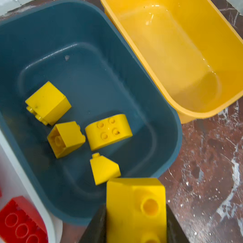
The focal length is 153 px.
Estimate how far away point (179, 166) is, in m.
0.234
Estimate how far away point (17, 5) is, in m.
0.286
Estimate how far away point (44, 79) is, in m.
0.236
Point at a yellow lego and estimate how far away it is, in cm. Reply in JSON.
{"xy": [136, 217], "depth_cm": 7.2}
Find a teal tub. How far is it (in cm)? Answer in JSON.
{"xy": [63, 50], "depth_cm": 24.8}
